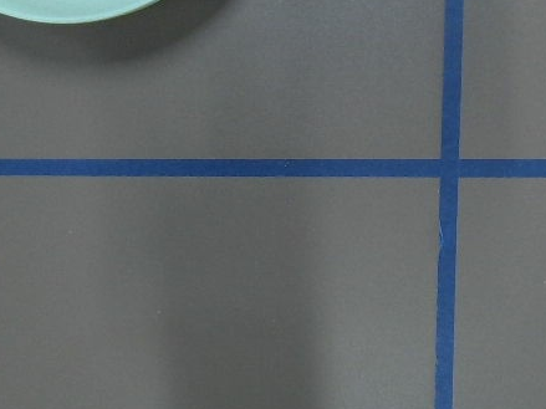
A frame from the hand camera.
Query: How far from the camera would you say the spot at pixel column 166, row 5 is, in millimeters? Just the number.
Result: 340
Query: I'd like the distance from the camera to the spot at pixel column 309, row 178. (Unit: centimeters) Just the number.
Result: 33.0
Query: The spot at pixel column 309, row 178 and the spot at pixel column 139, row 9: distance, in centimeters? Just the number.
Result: 12.8
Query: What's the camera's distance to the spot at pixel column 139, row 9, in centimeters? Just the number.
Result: 31.4
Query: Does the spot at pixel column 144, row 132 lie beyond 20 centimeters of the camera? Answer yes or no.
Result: yes
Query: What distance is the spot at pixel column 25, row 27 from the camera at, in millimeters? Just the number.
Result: 352
